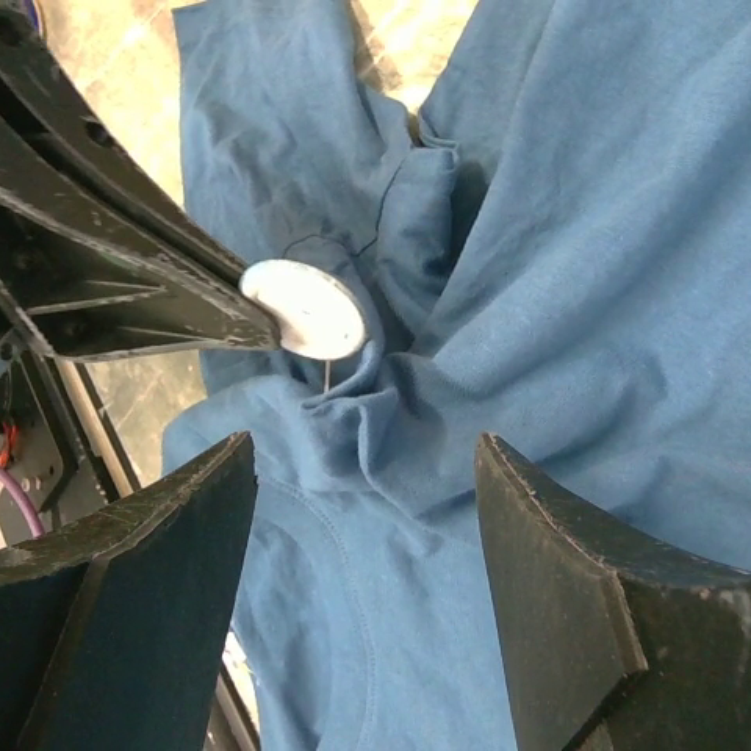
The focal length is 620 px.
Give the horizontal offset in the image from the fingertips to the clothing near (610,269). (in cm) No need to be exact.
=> right: 7 centimetres
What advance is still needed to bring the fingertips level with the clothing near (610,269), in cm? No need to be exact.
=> approx. 6 centimetres
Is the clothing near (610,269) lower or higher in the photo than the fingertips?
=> higher
